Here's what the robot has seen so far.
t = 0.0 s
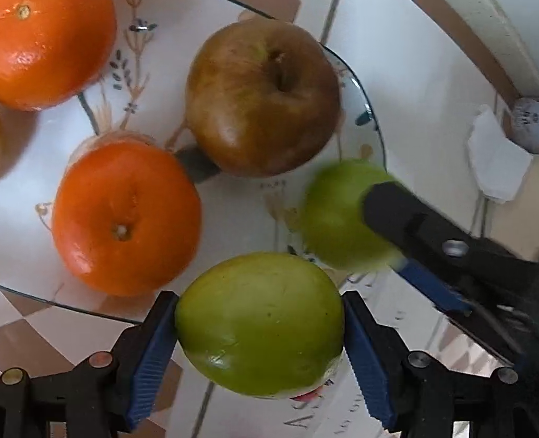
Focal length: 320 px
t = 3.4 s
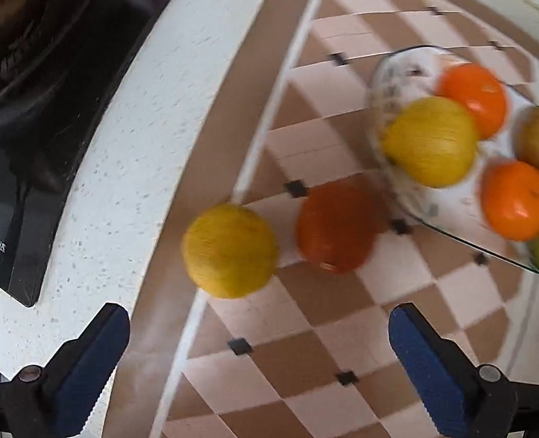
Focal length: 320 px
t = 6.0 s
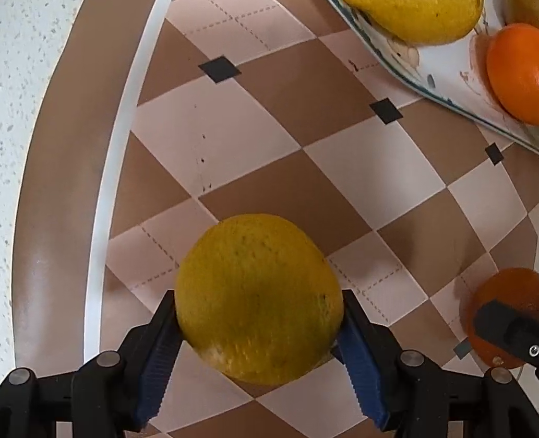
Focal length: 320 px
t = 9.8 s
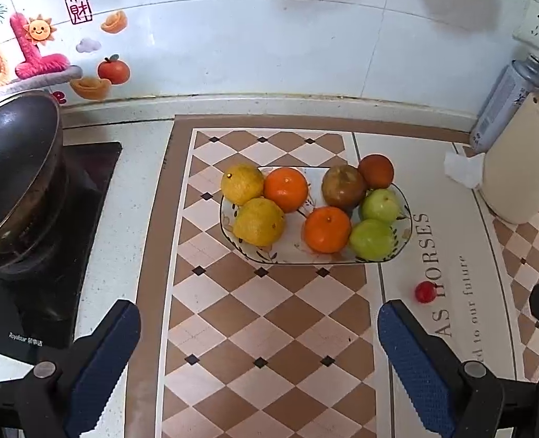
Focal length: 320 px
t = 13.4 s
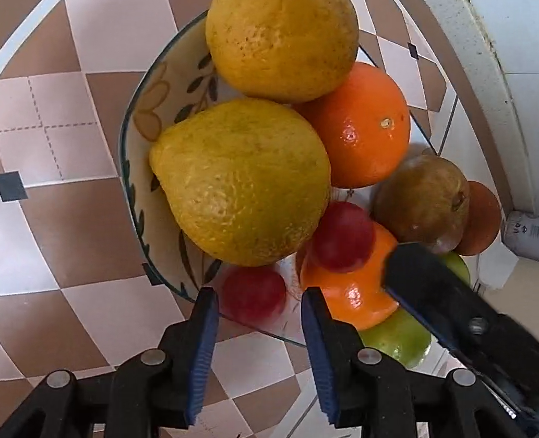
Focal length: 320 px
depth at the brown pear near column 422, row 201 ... 18.4 cm
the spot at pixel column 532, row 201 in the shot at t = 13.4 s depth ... 41.7 cm
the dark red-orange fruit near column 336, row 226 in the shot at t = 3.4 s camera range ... 18.3 cm
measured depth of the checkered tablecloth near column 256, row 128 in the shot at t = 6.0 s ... 14.3 cm
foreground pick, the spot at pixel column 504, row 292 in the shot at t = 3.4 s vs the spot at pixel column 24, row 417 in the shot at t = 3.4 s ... The spot at pixel column 24, row 417 in the shot at t = 3.4 s
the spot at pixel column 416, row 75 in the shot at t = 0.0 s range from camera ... 21.6 cm
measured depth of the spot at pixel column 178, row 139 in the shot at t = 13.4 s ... 10.6 cm
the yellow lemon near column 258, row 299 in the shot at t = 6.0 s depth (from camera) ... 8.7 cm
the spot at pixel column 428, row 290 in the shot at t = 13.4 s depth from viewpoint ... 11.5 cm
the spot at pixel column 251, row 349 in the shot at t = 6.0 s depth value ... 8.6 cm
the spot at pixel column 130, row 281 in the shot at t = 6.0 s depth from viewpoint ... 13.8 cm
